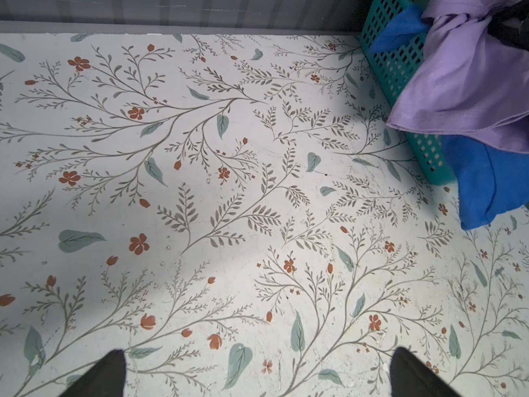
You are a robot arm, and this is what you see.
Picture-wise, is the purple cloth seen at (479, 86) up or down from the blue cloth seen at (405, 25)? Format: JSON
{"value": "down"}
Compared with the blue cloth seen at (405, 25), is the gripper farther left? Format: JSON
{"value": true}
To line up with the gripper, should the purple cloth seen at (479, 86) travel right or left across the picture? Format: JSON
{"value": "left"}
